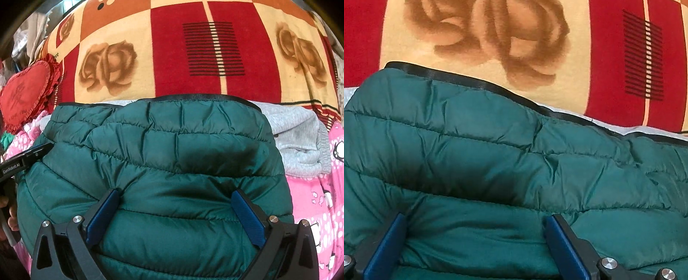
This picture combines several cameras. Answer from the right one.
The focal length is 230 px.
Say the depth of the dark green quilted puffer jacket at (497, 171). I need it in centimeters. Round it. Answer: approx. 13 centimetres
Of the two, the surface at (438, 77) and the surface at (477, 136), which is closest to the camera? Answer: the surface at (477, 136)
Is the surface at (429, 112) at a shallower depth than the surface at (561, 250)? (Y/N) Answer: N
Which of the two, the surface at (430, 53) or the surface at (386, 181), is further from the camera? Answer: the surface at (430, 53)
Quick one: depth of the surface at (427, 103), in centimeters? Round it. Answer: approx. 14 centimetres
